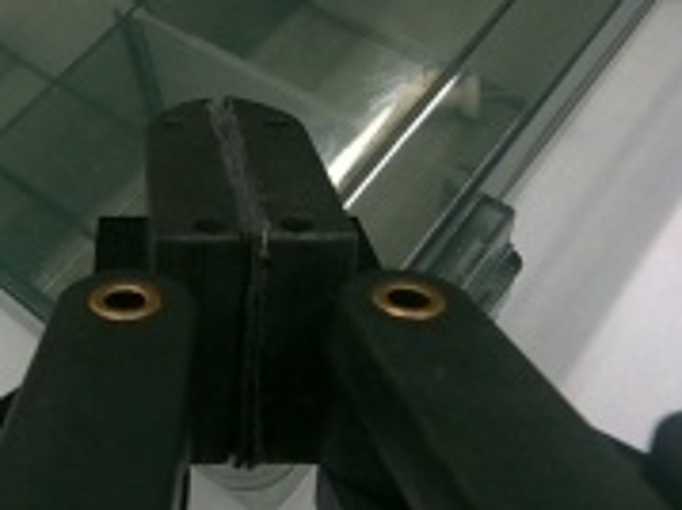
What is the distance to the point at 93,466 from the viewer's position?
0.187ft

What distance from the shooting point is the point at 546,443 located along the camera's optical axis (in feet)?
0.215

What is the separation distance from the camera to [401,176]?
11.6cm

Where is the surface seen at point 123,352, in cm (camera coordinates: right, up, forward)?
(-1.9, -0.8, 6.9)

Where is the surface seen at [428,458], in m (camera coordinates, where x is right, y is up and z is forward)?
(0.006, -0.015, 0.064)

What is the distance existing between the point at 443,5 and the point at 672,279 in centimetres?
6.4

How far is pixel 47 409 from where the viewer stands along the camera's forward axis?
61mm

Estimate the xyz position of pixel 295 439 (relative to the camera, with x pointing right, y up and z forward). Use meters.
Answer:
(-0.005, -0.020, 0.092)

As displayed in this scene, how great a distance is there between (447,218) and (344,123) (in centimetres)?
1.9

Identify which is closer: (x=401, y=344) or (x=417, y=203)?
(x=401, y=344)

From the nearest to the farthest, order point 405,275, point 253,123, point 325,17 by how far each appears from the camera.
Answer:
point 405,275 → point 253,123 → point 325,17

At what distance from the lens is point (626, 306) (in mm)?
157

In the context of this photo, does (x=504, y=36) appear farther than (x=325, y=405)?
Yes

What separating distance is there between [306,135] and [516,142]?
0.031m

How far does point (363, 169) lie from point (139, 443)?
64mm

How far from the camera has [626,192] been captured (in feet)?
0.552

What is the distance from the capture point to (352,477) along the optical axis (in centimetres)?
8.5

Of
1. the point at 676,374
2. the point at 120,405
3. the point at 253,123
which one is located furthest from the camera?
the point at 676,374

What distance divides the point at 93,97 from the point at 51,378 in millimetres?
84

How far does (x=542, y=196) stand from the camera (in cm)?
16.7

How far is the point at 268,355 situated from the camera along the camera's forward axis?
0.288ft

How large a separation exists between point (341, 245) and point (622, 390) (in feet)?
0.266

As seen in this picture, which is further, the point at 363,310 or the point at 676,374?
the point at 676,374
